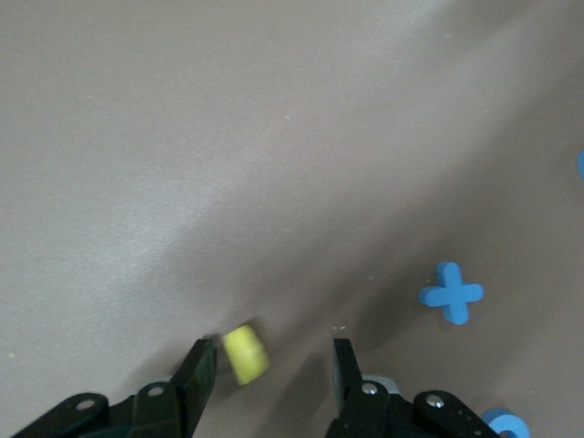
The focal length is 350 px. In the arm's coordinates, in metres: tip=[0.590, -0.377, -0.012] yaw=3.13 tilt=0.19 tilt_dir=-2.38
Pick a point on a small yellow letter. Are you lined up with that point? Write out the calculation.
Small yellow letter: at (245, 353)
Going straight down, the gripper lands at: (272, 356)
Error right in the picture ~ -0.013 m
Error up in the picture ~ 0.006 m
Picture right, in the arm's axes = (cos(yaw), sin(yaw)) = (cos(3.13), sin(3.13)) = (-1.000, 0.012)
Picture up, in the arm's axes = (-sin(yaw), cos(yaw)) = (-0.012, -1.000)
Move = error right * picture right + error up * picture up = -0.013 * (-1.000, 0.012) + 0.006 * (-0.012, -1.000) = (0.013, -0.006) m
Goal = tip + move = (0.590, -0.377) + (0.013, -0.006) = (0.603, -0.383) m
Distance to move = sqrt(0.013**2 + (-0.006)**2) = 0.014 m
Lined up (within 0.02 m)? 0.014 < 0.02, so yes
